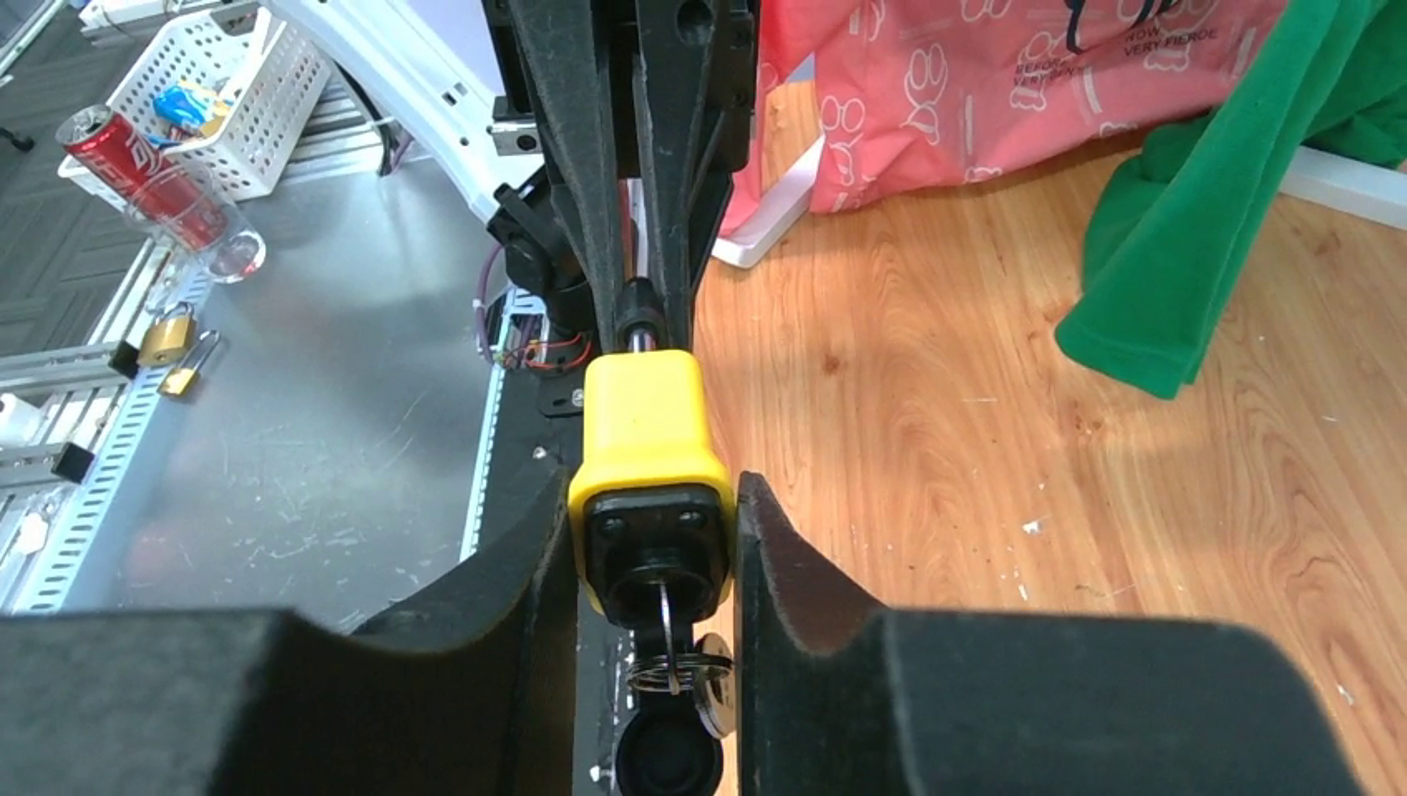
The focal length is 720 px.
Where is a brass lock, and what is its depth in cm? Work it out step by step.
Pixel: (168, 339)
Edge pixels: (141, 365), (193, 313)
Size in pixels = sqrt((193 - 141)^2 + (365 - 313)^2) = 74 px
Physical size: about 6.6 cm
Distance = focal length * physical size / size in pixels = 720 * 6.6 / 74 = 64.2 cm
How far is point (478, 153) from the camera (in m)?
0.448
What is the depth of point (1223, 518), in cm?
41.1
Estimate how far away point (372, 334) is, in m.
0.636
